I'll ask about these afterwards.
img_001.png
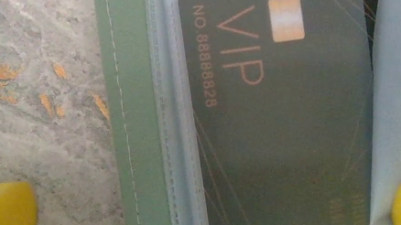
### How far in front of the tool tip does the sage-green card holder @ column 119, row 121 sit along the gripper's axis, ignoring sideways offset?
0.7 centimeters in the pointing direction.

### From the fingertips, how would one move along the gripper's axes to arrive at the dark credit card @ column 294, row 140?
Estimate: 2.0 centimeters to the right, 1.7 centimeters up and 0.4 centimeters forward.

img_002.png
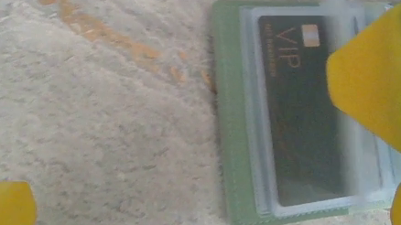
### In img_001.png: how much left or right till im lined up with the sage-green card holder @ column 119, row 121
Close to 2.4 centimeters to the left.

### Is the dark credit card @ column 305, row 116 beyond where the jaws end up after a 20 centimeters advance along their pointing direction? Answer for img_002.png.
Nope

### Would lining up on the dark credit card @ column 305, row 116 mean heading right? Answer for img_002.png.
Yep

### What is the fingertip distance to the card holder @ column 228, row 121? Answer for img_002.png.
Around 7.0 centimeters to the card holder @ column 228, row 121.

